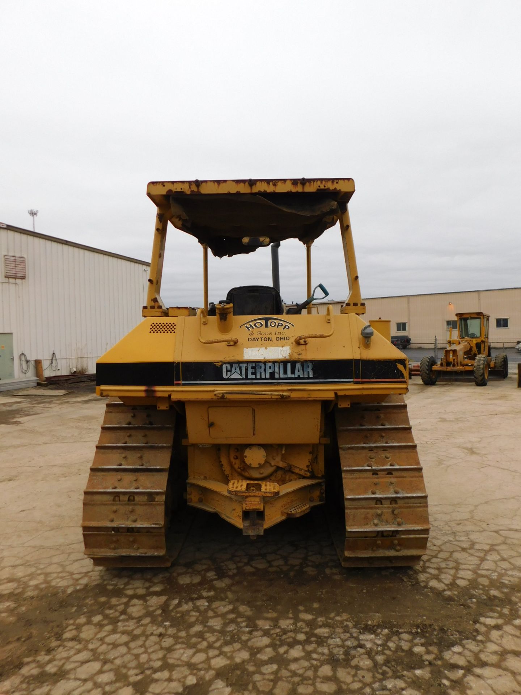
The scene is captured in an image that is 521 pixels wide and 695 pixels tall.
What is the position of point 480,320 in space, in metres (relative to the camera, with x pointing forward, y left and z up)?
(17.27, -8.04, 0.98)

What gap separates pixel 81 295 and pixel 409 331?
1281 inches

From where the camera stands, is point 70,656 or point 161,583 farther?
point 161,583

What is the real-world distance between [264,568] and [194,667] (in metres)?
1.15

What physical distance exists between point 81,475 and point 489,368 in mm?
15293

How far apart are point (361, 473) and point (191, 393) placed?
4.41 feet

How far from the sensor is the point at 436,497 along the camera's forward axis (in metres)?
5.14

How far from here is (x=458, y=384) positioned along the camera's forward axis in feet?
51.7

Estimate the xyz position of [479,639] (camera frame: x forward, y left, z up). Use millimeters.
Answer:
(2750, -1275, -1698)

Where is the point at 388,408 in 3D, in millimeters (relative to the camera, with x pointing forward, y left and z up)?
(3764, -1016, -488)

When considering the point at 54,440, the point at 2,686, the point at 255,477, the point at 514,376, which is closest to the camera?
the point at 2,686

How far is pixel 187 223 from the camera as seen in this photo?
434cm

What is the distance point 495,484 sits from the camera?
218 inches

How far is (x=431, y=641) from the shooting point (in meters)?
2.73

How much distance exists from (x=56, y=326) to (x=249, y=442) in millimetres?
16248

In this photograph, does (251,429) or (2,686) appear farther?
(251,429)

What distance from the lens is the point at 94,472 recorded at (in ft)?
11.5

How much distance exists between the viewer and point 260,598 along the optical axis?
325 cm

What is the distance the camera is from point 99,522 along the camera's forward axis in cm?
333

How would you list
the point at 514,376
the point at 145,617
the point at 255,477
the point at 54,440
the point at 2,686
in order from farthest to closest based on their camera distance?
the point at 514,376 → the point at 54,440 → the point at 255,477 → the point at 145,617 → the point at 2,686

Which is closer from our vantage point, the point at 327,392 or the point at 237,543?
the point at 327,392

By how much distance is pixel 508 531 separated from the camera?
425 cm

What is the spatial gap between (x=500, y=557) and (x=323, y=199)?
319 cm
